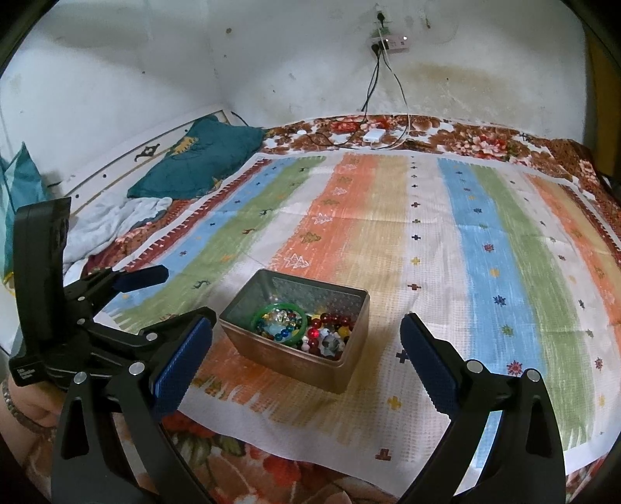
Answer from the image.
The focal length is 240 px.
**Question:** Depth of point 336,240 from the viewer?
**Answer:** 42.5 centimeters

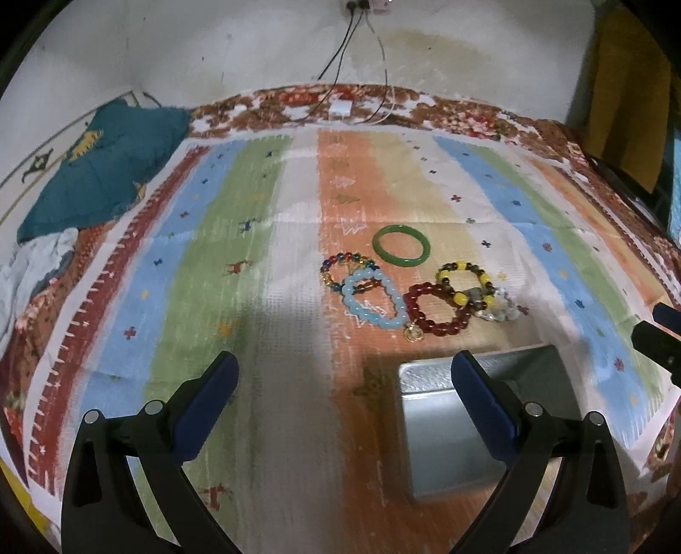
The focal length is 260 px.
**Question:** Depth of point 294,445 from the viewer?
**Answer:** 17.1 centimeters

